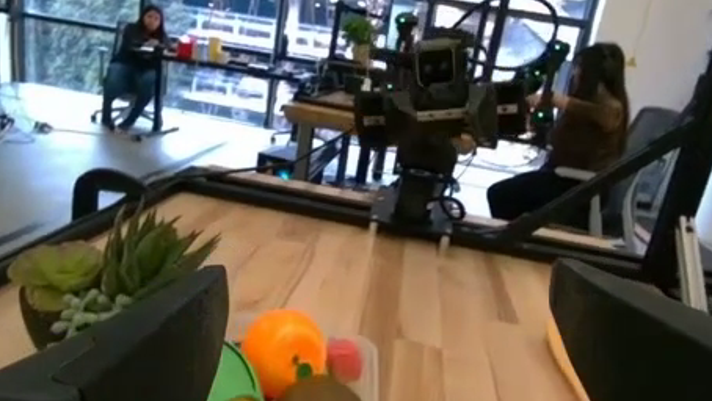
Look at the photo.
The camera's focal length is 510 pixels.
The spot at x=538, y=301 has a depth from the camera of 620 mm.
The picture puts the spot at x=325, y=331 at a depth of 476 mm.
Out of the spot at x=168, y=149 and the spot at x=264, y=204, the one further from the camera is the spot at x=168, y=149.
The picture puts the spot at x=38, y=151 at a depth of 3704 mm.
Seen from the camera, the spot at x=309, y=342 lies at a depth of 303 mm.
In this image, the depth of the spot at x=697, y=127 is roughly 688 mm.
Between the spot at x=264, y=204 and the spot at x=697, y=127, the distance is 620 mm.
